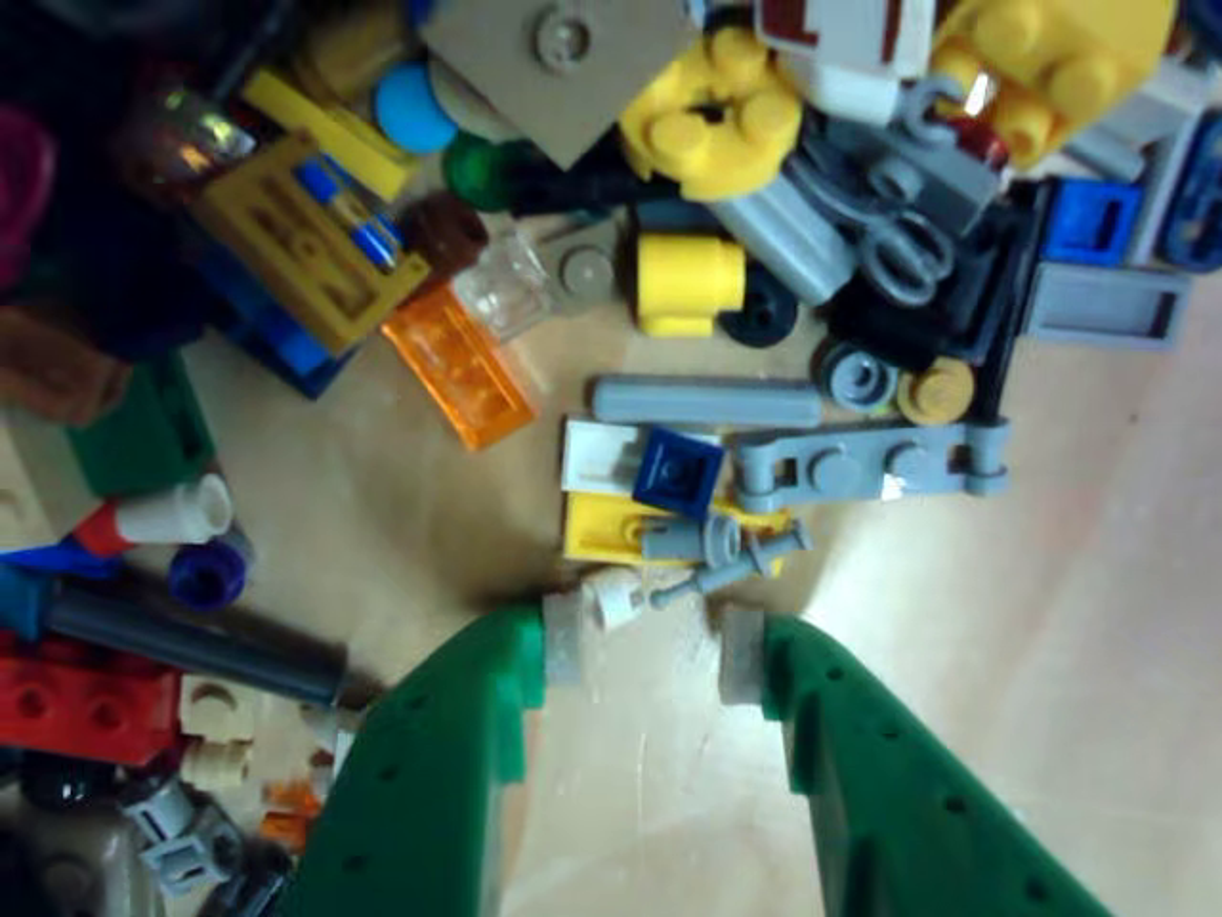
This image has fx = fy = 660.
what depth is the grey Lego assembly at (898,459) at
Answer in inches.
It's about 3.3 inches away.
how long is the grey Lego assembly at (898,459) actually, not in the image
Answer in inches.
Approximately 1.3 inches.
